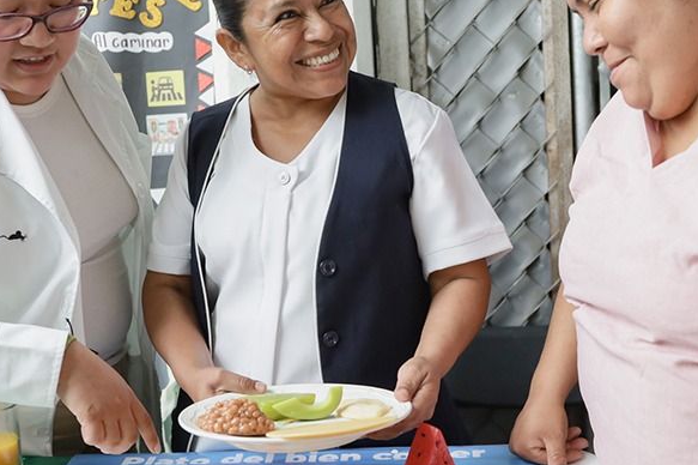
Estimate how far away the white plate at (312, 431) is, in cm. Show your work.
Opposite edges: (179, 424), (411, 412)
Actual size ≈ 32.9 cm
Size in pixels = √((411 - 179)² + (424 - 412)²) = 232 px
Focal length ≈ 1070 px
Depth = focal length × actual size / size in pixels = 1070 × 32.9 / 232 = 151.7 cm
